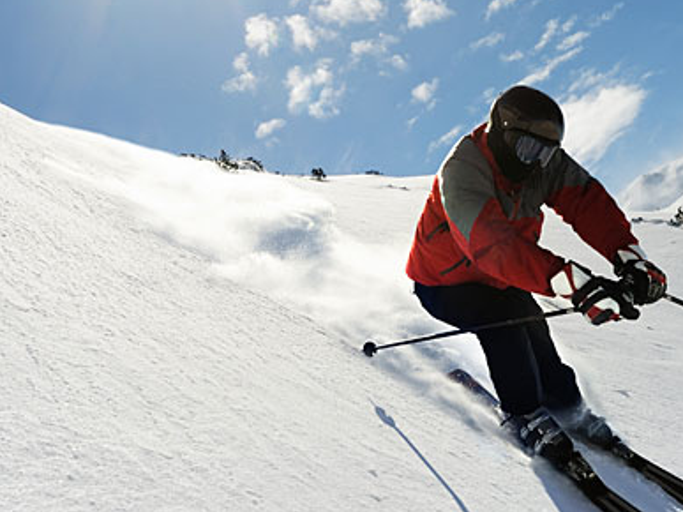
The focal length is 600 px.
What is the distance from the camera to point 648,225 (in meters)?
11.6

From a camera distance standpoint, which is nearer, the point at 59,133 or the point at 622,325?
the point at 622,325

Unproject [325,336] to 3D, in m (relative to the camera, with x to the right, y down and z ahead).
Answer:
(-0.11, 0.56, 3.99)

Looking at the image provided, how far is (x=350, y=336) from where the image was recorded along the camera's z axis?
13.7ft

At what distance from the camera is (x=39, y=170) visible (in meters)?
4.91

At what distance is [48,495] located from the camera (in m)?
1.32

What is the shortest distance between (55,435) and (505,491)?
1.73 metres

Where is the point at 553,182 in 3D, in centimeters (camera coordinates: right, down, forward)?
(132, -44, 385)

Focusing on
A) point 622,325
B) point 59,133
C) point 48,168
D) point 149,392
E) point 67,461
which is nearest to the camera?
point 67,461

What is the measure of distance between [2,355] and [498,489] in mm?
1904

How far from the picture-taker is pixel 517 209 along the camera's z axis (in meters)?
3.59

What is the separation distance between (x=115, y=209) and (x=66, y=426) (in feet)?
11.9

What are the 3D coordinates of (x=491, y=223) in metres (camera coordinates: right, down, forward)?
(0.79, -0.16, 3.23)

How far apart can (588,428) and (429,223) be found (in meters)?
1.52

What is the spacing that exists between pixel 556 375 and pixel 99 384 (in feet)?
8.14

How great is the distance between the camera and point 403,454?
7.99ft

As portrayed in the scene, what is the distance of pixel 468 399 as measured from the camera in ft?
11.7

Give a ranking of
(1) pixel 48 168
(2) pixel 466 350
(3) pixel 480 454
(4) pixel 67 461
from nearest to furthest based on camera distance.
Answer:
1. (4) pixel 67 461
2. (3) pixel 480 454
3. (2) pixel 466 350
4. (1) pixel 48 168

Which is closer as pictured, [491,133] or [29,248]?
[29,248]

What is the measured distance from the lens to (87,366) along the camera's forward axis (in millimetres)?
2058

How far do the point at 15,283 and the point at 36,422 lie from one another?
1.10 m

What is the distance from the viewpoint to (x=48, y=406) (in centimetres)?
167

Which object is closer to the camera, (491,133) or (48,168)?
(491,133)
